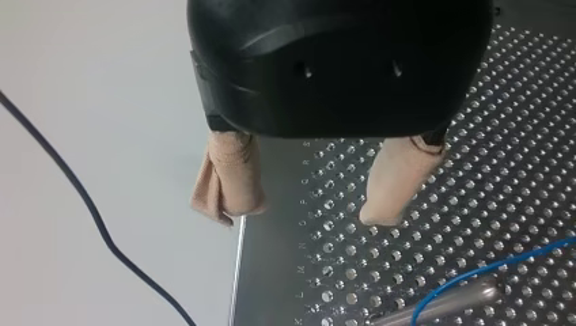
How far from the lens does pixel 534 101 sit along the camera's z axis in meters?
0.472

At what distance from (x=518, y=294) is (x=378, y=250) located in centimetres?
12.9

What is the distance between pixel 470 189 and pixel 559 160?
11.9 cm

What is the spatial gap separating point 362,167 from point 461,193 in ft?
0.333

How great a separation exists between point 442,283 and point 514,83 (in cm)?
26.6

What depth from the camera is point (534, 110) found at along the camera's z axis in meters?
0.464

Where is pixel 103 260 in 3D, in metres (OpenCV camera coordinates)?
(-0.143, 0.064, 0.315)

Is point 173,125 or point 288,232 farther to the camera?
point 173,125

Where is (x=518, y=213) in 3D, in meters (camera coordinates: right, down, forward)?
(0.217, 0.037, 0.399)

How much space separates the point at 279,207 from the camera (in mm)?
358

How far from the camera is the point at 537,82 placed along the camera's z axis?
0.485 metres

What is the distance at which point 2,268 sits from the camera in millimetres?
299

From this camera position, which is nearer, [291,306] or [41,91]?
[291,306]

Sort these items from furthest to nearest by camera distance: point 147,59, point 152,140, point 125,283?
point 147,59, point 152,140, point 125,283

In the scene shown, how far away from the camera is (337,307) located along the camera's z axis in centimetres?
32.9

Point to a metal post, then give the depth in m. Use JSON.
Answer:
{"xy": [442, 306], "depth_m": 0.221}

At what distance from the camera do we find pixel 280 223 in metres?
0.352

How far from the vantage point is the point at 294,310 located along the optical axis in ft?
1.057
